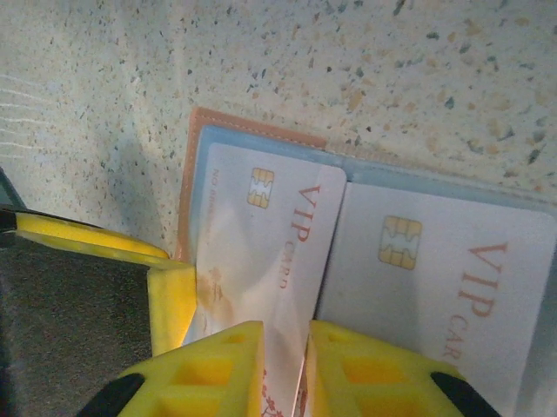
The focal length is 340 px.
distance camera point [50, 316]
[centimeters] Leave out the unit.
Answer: 8.2
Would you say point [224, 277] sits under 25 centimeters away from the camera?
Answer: Yes
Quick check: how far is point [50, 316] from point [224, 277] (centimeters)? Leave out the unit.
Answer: 5.7
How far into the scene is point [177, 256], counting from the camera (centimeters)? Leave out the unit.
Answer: 14.8
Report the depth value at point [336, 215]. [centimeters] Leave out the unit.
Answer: 9.9
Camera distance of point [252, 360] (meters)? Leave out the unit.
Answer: 0.069
